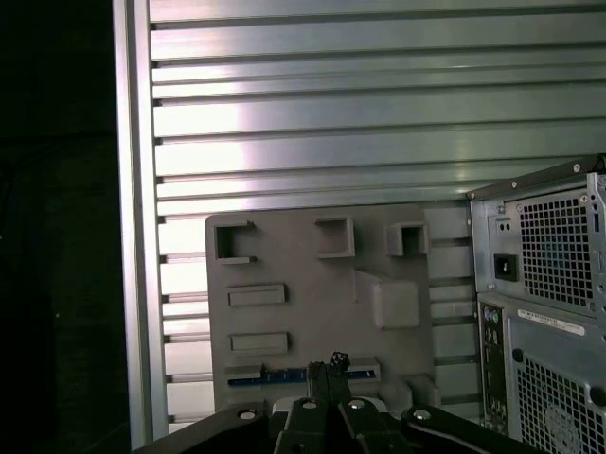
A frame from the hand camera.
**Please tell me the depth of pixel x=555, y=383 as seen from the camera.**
262 millimetres

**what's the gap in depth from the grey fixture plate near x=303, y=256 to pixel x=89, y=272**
809 millimetres

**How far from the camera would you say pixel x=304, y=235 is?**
369 millimetres

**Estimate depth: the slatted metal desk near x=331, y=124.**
379 millimetres

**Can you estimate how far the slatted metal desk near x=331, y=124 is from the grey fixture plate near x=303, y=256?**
137 millimetres

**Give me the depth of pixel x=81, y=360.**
1164 millimetres

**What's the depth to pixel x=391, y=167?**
379 millimetres

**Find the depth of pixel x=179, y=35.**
379 millimetres

